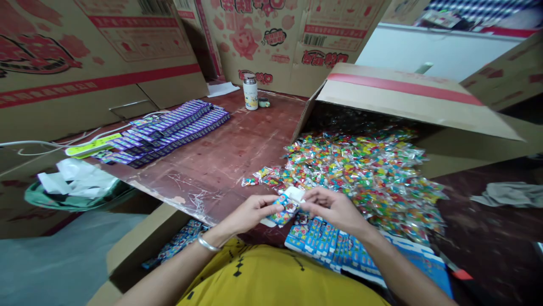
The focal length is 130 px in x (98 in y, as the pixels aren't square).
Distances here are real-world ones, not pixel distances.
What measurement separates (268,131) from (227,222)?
0.496 meters

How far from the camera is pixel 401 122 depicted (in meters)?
0.461

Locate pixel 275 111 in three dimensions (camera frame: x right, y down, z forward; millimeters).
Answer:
(4, -297, 746)

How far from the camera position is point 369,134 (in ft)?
1.525

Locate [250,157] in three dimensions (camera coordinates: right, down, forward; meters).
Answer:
(-0.095, 0.026, 0.519)

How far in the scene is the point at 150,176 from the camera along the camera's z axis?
17.52 inches

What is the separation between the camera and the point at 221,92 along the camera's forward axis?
83.2 centimetres

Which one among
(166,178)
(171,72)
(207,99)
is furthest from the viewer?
(207,99)

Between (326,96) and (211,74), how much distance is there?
1.013 m

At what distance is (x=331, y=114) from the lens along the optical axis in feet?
2.013

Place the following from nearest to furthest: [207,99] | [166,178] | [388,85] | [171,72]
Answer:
[388,85], [166,178], [171,72], [207,99]

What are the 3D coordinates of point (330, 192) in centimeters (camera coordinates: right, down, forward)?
(11.1, 10.5, 26.3)

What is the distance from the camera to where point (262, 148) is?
1.814ft

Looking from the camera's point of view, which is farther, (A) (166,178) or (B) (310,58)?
(B) (310,58)

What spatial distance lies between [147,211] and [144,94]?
84.7 centimetres

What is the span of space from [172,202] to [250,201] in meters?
0.277

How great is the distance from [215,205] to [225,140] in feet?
1.104

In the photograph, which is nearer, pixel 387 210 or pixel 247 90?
pixel 387 210

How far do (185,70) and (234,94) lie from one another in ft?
0.924

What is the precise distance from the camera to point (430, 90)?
32.7 centimetres

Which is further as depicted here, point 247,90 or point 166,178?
point 247,90

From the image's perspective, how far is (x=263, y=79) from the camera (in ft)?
2.764

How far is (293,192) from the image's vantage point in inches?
11.59
